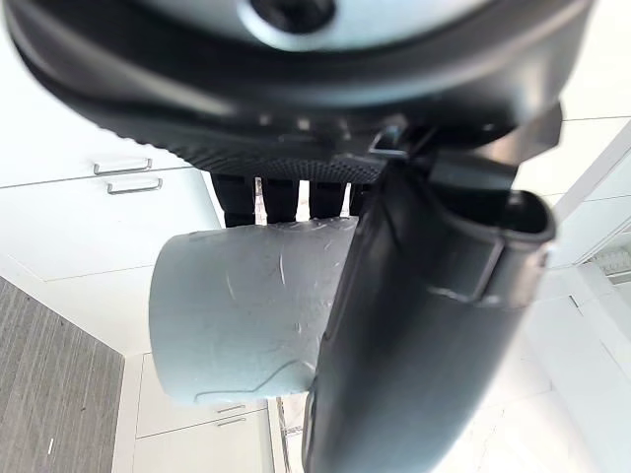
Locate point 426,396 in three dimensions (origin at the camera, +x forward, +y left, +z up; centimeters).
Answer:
(5.8, -1.9, -2.9)

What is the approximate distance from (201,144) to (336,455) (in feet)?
0.249

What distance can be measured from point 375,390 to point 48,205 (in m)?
1.080

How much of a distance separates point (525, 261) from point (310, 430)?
0.218 ft

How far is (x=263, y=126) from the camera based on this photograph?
52 mm

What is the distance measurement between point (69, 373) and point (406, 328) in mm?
1568

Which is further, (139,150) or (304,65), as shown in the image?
(139,150)

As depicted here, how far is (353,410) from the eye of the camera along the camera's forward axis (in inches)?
2.57

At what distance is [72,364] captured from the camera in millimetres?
1186

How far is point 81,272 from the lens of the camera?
3.479 ft

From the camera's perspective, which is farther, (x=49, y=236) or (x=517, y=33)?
(x=49, y=236)

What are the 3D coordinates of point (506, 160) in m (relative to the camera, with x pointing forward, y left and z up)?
(0.053, -0.031, 0.015)

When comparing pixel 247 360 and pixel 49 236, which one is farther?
pixel 49 236

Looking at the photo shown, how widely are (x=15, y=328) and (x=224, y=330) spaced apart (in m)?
1.340

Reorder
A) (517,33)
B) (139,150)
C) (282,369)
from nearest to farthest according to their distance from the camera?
1. (517,33)
2. (282,369)
3. (139,150)

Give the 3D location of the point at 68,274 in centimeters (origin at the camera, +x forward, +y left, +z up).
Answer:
(105.5, 90.9, -9.4)

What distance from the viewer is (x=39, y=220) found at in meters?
0.843

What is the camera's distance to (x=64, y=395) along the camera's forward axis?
110.7 centimetres

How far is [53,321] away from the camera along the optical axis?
113.8cm

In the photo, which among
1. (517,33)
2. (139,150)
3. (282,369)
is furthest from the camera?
(139,150)

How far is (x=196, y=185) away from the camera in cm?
86.7

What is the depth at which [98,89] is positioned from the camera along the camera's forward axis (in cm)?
4.8
